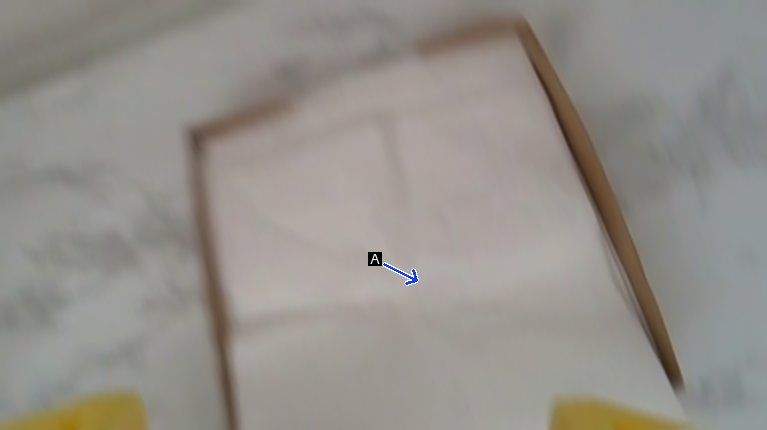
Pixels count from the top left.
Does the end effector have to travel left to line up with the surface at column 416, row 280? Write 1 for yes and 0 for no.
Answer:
0
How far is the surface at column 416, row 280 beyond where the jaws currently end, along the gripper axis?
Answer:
About 0.231 m.
